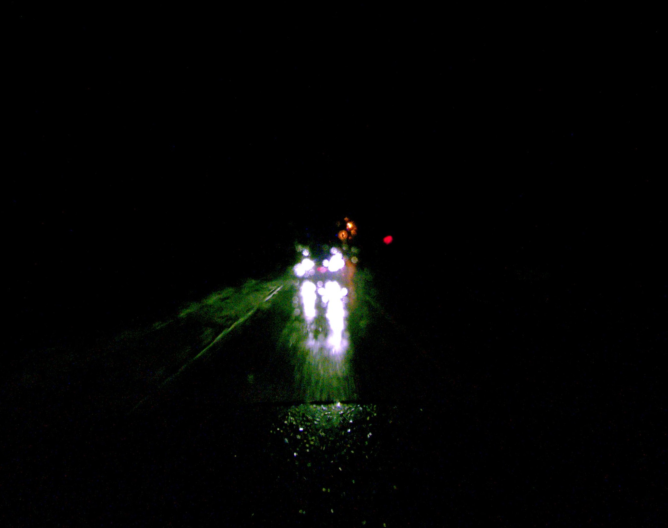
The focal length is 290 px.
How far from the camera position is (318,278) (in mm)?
17127

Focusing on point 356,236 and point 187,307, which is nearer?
point 187,307

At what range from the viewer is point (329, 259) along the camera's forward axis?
1832cm

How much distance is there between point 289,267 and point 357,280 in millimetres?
10323

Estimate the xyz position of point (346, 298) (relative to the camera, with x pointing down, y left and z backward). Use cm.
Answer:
(118, -42, -1004)

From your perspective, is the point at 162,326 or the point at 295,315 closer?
the point at 162,326

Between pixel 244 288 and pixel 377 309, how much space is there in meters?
5.96

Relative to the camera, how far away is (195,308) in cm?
765

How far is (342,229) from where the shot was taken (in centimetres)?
7260

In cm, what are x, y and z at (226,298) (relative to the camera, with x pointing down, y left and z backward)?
(112, 348, -940)

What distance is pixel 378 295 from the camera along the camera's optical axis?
35.7 ft

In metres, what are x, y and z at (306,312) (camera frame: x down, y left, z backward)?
(1.33, 0.75, -8.09)

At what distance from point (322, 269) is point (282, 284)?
3463 millimetres

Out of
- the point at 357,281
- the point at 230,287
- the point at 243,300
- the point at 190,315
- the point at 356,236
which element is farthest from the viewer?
the point at 356,236

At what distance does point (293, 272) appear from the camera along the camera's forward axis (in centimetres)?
2044

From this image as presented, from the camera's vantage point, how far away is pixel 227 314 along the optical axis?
7439mm

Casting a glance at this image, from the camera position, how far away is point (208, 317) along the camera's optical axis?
272 inches

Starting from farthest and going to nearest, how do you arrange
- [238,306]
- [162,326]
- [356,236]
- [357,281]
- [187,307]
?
[356,236], [357,281], [238,306], [187,307], [162,326]

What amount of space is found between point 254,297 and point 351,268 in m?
17.7

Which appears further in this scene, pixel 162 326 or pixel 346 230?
pixel 346 230

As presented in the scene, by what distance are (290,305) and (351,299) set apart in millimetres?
2121

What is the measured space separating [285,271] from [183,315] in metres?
14.6

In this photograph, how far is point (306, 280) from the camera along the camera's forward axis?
16330mm
